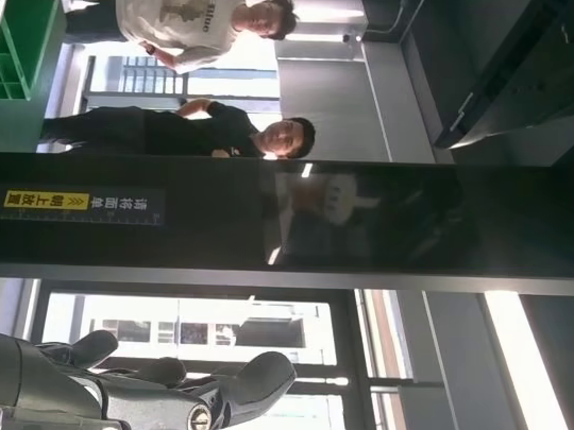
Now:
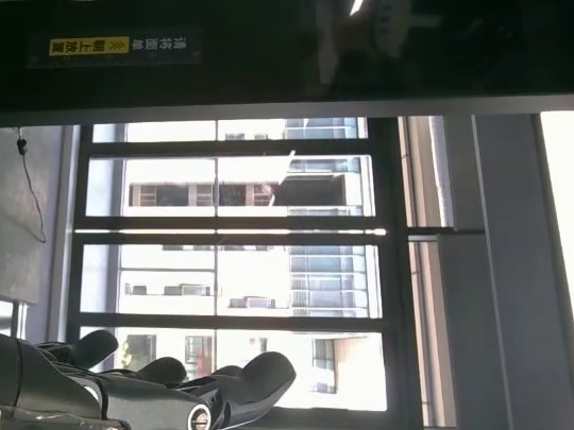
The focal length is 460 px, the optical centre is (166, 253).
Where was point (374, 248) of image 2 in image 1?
[337, 399]
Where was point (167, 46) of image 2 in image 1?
[127, 206]
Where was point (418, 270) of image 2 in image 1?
[382, 421]
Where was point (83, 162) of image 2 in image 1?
[43, 296]
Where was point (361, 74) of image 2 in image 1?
[322, 246]
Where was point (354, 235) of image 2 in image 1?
[316, 383]
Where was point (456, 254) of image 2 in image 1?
[418, 405]
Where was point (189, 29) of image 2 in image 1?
[152, 191]
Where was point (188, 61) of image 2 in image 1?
[148, 222]
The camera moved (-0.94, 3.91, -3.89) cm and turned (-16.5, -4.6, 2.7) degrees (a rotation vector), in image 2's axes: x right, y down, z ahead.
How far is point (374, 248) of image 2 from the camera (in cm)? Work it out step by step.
In image 1: (337, 399)
Lens distortion: small
Corrected for the turn = (337, 399) rotated by (16.5, 4.6, -2.7) degrees = (375, 256)
Disparity in y = 256 − 248 = 8 px, too small to triangulate
Depth by eye ≈ 261.1 cm
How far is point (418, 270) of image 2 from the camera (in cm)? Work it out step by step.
In image 1: (382, 421)
Lens distortion: small
Corrected for the turn = (382, 421) rotated by (16.5, 4.6, -2.7) degrees = (419, 275)
Disparity in y = 275 − 270 = 5 px, too small to triangulate
Depth by eye ≈ 251.8 cm
